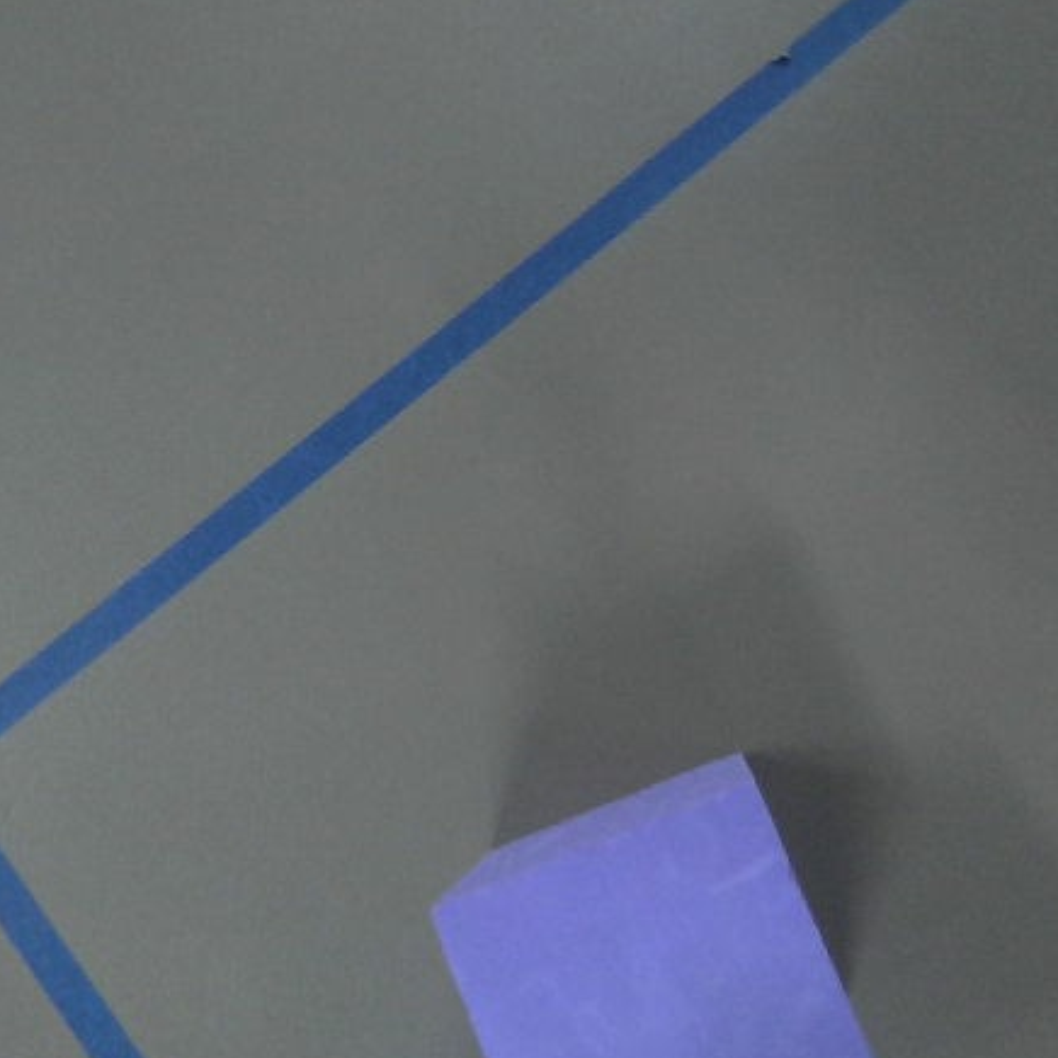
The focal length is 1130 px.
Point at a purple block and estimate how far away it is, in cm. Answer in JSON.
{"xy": [634, 950], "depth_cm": 19.0}
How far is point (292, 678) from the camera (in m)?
0.27
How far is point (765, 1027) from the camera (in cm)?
18.6
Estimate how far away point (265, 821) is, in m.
0.26
